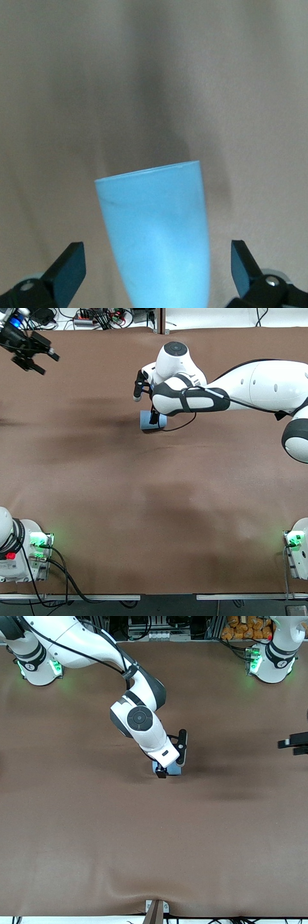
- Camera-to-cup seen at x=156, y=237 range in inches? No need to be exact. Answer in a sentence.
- In this image, the depth of the cup seen at x=156, y=237 is roughly 6 inches.
